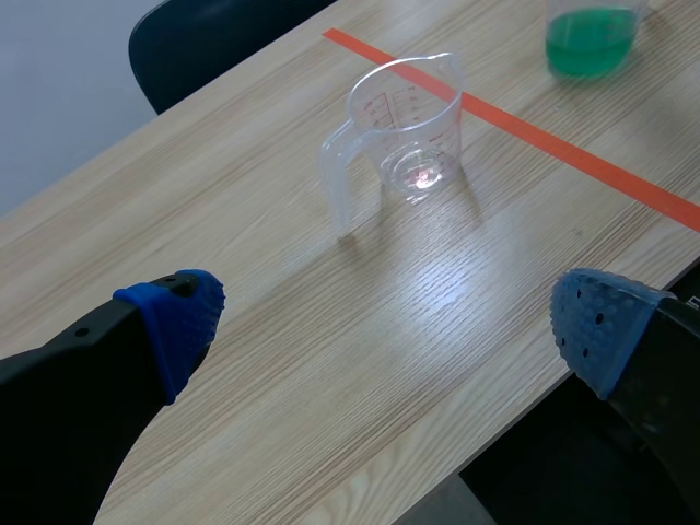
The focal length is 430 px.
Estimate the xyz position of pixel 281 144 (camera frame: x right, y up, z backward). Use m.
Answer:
(-0.081, 0.143, -0.484)

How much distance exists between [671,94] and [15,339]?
25.75 inches

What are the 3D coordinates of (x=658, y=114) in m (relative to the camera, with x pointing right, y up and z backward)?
(0.257, 0.132, -0.357)

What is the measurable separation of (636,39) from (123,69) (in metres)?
1.010

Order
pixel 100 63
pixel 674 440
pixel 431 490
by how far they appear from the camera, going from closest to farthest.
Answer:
1. pixel 674 440
2. pixel 431 490
3. pixel 100 63

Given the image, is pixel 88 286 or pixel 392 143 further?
pixel 88 286

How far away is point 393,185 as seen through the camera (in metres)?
0.378

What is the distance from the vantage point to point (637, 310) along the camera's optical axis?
3.20 inches

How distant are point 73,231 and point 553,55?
0.557 metres

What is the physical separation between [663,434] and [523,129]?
0.367 m

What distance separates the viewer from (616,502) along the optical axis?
0.880 ft

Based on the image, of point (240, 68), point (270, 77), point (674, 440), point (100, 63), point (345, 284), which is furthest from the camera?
point (100, 63)

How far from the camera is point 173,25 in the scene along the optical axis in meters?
0.641

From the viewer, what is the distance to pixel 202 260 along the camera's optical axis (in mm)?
416

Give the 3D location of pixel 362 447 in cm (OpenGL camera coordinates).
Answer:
(0.6, -11.5, -27.8)

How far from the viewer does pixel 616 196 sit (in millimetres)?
326

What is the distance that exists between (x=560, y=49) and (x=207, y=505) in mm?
482

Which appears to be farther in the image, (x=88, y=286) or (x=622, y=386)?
(x=88, y=286)

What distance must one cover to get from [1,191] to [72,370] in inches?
31.32

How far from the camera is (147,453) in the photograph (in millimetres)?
318

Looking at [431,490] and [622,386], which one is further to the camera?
[431,490]

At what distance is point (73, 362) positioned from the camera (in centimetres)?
7.0

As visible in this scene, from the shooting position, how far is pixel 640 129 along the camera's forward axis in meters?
0.354
